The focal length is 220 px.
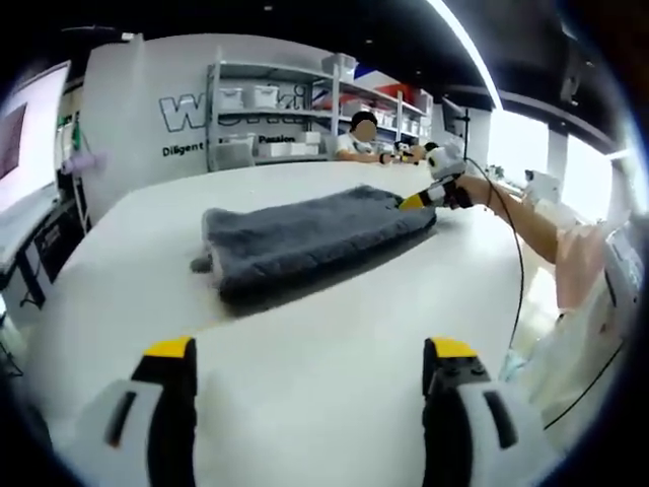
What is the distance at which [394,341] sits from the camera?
0.504 feet

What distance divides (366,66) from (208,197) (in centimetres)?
429.9

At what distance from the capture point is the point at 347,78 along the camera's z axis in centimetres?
230.1

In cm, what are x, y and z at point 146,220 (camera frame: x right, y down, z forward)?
(-40.1, -5.4, 37.3)

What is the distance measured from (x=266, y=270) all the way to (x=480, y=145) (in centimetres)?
614.3

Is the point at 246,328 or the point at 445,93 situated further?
the point at 445,93

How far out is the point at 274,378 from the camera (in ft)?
0.402

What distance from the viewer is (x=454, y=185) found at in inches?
13.52

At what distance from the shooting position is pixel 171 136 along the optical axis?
5.962 ft

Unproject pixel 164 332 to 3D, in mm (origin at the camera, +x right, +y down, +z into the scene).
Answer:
(-137, 78, 140)

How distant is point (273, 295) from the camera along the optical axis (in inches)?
7.89

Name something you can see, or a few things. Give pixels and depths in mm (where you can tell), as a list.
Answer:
- white table [304,407]: 105 mm
- grey fluffy towel [304,239]
- seated person [356,138]: 1713 mm

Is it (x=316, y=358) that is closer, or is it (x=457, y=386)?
(x=457, y=386)

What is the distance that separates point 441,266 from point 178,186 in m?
0.890

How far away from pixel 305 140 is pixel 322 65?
4.589ft

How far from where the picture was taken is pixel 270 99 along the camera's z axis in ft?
5.904

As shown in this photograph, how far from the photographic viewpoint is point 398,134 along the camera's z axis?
10.976ft

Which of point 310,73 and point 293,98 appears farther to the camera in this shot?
point 293,98
